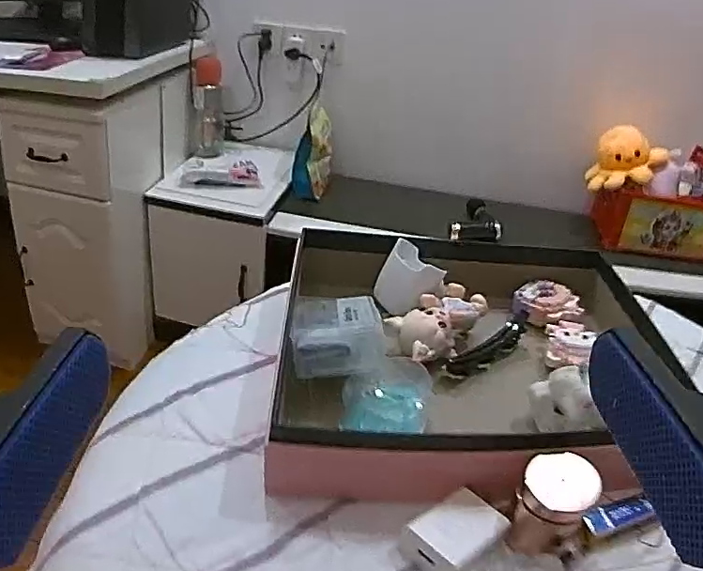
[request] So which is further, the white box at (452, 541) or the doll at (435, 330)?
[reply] The doll.
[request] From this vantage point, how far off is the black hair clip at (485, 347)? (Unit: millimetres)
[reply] 436 mm.
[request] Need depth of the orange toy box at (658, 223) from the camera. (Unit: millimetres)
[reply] 1274 mm.
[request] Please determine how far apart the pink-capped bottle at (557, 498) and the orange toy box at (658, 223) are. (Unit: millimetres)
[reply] 1205 mm.
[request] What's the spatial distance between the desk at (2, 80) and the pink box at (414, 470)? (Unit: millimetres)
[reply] 1167 mm.
